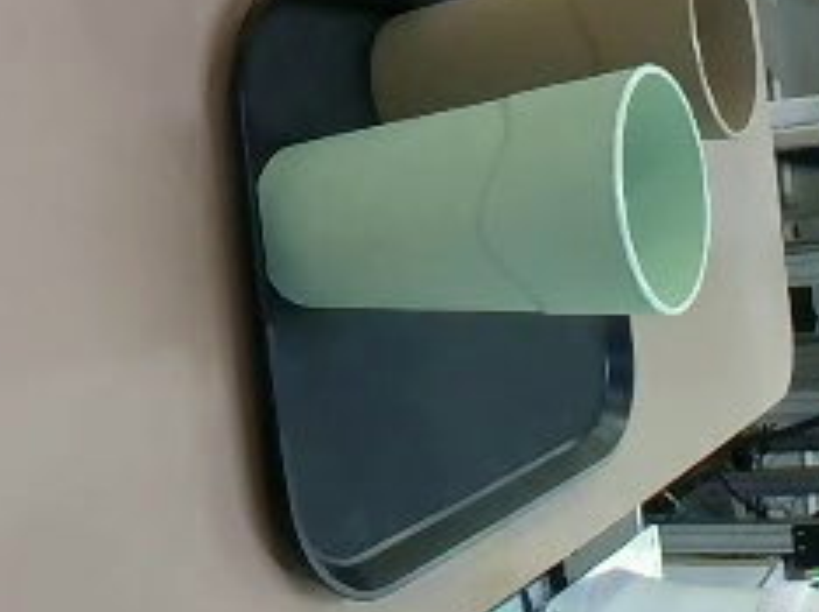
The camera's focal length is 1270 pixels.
I want to know how far the pale mint green tumbler at pixel (x=551, y=201) is from the tray at pixel (x=418, y=428). In cm, please. Tell me briefly.
Roughly 20.3 cm in a straight line.
In the real world, how wide is the pale mint green tumbler, in cm? Tell me briefly.
roughly 7.3 cm
Of the two, the tray and the pale mint green tumbler, which is closest to the camera? Tell me briefly.
The pale mint green tumbler is nearer.
Please, the length of the pale mint green tumbler, in cm? Tell me briefly.
That's around 17.0 cm.
